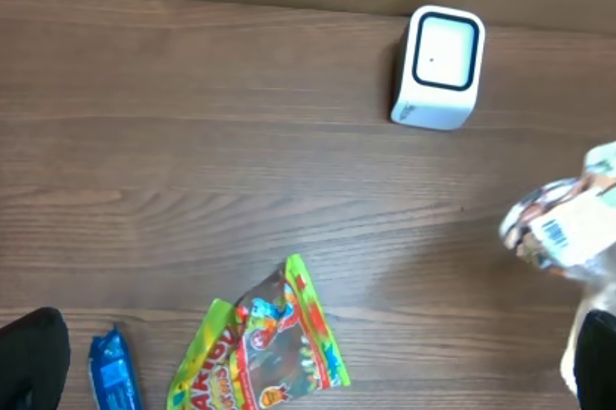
How far should the jaws open to grab the white barcode scanner, in cm? Digits only.
9.4
Which is the closer of the two, the white barcode scanner or the snack pouch near (x=263, y=358)?
snack pouch
Give an estimate of the overall length of the white barcode scanner. Answer in cm. Digits only.
13.8
